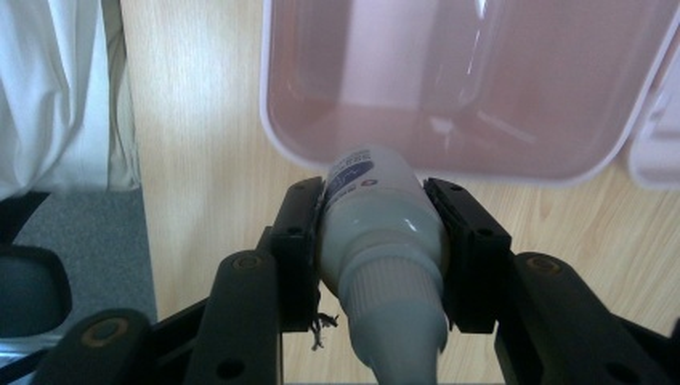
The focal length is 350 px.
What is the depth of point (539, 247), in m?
0.334
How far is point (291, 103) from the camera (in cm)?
25.7
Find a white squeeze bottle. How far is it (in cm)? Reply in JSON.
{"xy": [384, 243], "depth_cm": 7.1}
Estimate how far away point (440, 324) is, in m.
0.060
